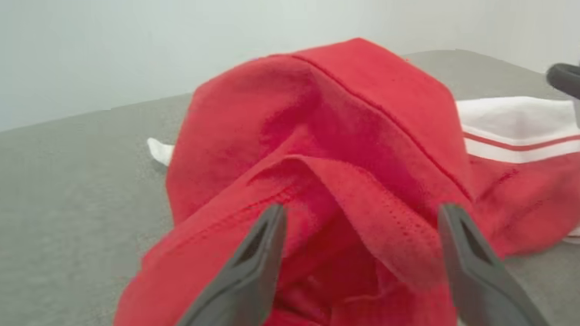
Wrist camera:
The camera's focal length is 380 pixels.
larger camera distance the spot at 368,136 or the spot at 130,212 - the spot at 130,212
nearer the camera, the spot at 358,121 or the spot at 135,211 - the spot at 358,121
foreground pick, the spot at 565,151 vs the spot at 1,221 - the spot at 565,151
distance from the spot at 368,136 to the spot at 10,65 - 519 mm
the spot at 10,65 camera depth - 507 mm
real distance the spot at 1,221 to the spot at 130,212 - 70 mm
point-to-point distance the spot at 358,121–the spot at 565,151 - 148 mm
